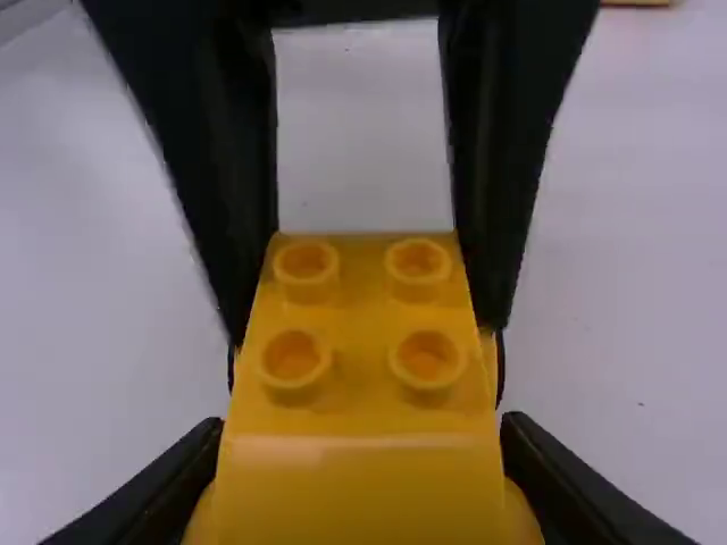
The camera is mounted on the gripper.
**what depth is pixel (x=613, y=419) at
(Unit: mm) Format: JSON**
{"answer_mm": 114}

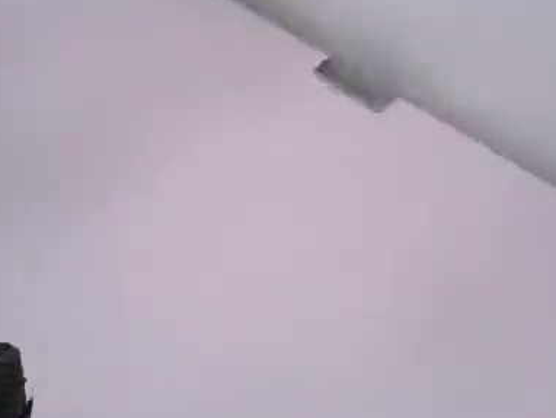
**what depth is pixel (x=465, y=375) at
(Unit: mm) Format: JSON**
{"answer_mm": 323}

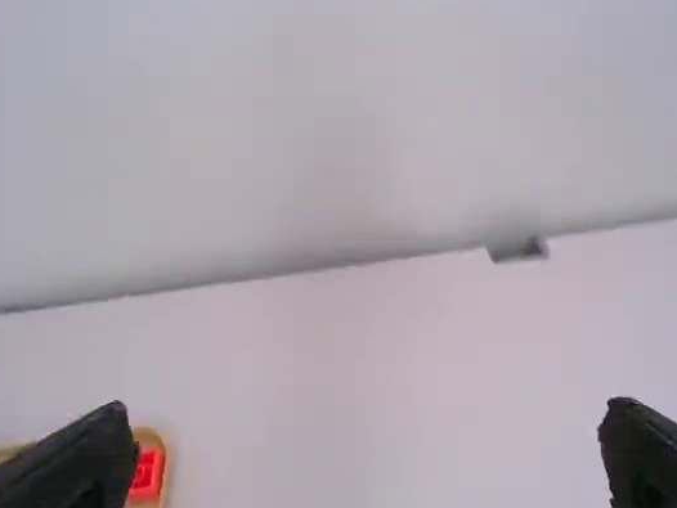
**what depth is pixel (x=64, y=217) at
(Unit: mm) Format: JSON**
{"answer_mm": 521}

